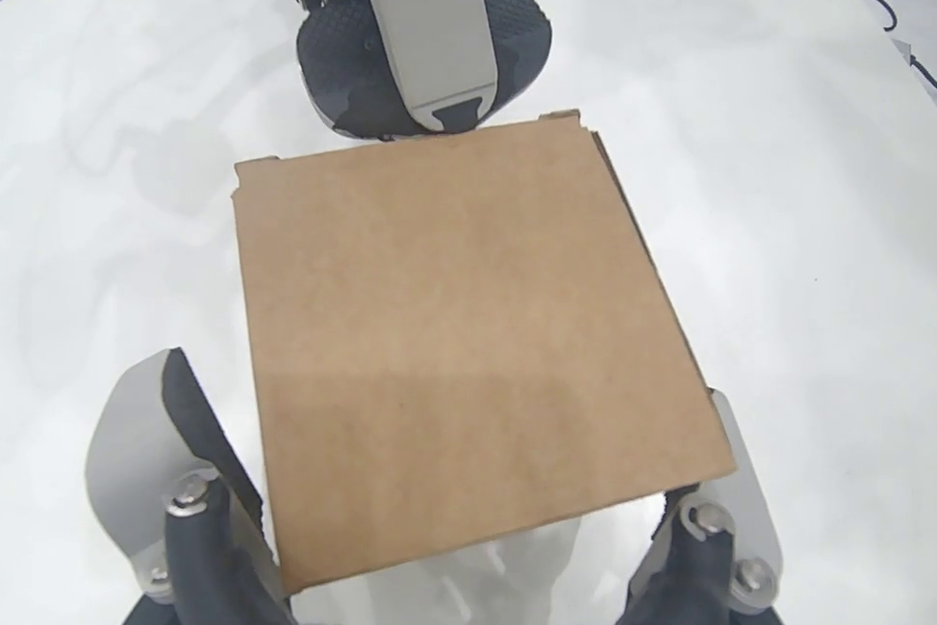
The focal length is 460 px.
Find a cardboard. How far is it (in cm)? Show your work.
Position in the image: (471, 358)
Edge pixels: (255, 381), (655, 273)
Size in pixels = √((655 − 255)² + (381 − 273)²) = 414 px
True size ≈ 8.1 cm
Depth = focal length × true size / size in pixels = 460 × 8.1 / 414 = 9.0 cm
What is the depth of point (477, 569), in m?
0.145
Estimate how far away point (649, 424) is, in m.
0.083
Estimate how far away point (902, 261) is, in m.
0.189
